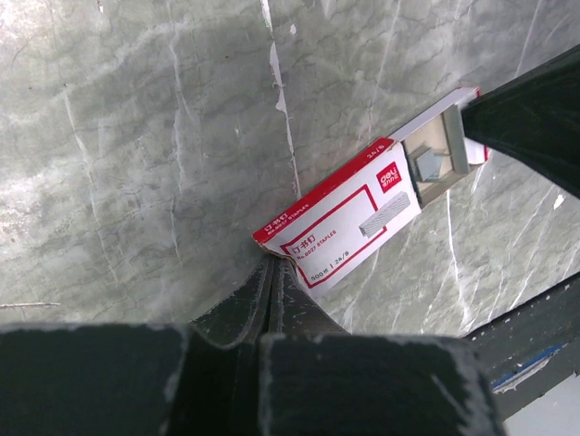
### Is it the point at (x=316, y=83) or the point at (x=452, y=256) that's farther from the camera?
the point at (x=452, y=256)

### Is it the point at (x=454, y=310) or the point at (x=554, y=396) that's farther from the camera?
the point at (x=554, y=396)

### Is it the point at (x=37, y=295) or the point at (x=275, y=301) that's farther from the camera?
the point at (x=37, y=295)

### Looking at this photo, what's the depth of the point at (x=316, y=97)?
13.6 cm

